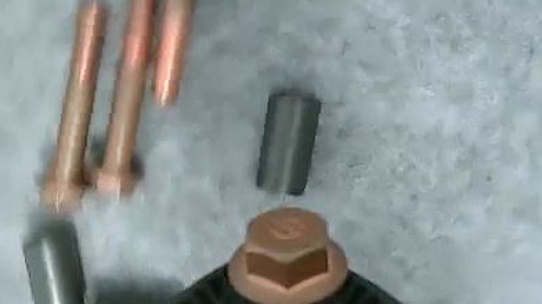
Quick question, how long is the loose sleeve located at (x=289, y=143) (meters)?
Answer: about 0.035 m
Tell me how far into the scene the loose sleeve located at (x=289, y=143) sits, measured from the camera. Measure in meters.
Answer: about 0.209 m
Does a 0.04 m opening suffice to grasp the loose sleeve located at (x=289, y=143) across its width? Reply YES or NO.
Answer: YES
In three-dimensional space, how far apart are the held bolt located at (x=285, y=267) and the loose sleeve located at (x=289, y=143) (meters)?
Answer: about 0.106 m
